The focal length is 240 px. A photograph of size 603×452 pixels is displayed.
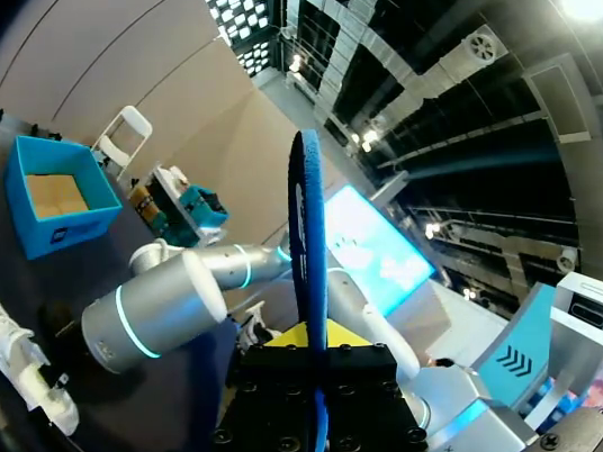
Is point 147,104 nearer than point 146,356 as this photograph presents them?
No

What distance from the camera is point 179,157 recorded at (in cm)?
233.8

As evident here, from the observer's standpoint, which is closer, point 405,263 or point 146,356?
point 146,356

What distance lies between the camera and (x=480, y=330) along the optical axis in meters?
2.007

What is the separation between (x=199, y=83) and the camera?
197.5cm

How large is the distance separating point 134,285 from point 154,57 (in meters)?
2.334

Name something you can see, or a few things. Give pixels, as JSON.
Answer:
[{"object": "insole", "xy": [307, 246]}, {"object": "shoe", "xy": [9, 360]}]

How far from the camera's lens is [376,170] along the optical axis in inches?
341.76

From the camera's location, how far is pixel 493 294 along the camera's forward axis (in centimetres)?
709.9

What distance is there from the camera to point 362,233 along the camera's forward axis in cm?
186.3

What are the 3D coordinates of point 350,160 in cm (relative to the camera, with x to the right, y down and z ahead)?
(186.4, -255.6, 884.1)

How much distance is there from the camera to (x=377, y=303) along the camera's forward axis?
5.400ft

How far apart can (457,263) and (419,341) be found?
7.166 meters

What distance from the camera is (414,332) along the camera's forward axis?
2.244 metres

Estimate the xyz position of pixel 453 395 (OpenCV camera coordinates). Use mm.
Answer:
(315, 364, 332)

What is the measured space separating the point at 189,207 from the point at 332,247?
116.3 centimetres

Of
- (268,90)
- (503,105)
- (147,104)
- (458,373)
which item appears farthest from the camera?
(268,90)

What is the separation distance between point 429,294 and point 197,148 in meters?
2.953
